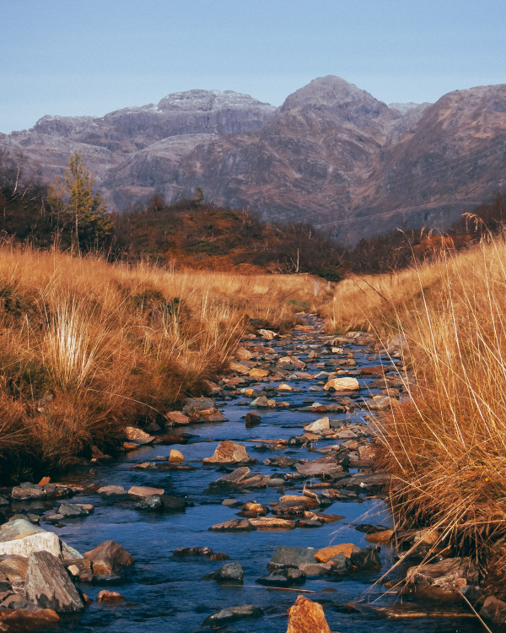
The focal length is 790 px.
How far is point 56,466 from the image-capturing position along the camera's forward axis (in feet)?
20.9

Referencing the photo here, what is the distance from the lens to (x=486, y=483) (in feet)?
12.9

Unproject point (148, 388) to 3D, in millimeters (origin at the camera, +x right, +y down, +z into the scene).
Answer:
(-1121, 780, 8589)

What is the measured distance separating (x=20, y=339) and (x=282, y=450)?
3062 millimetres

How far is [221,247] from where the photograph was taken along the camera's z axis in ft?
128

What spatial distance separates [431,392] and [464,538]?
47.7 inches

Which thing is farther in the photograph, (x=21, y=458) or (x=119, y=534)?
(x=21, y=458)

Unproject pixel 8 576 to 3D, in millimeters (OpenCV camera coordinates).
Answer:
(-1236, 1323, 4068)

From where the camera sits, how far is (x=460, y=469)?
13.8 ft

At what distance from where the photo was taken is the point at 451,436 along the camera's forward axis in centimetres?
444

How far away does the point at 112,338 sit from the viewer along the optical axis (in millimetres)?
9127

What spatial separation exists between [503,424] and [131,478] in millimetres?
3334

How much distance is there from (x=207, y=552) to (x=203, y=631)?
1.02 metres

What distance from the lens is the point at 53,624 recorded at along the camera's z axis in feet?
11.8

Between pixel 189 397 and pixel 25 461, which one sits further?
pixel 189 397

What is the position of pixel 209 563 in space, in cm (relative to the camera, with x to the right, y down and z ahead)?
(-24, 137, 437)

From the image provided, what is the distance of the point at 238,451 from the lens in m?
6.85

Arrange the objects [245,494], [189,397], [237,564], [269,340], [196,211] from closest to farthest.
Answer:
[237,564] < [245,494] < [189,397] < [269,340] < [196,211]

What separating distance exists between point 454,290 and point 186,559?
179 inches

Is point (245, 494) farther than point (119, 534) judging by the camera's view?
Yes

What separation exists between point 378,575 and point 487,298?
1.85 metres

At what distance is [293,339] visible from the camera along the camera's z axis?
1848 cm

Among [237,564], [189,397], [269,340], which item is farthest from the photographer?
[269,340]
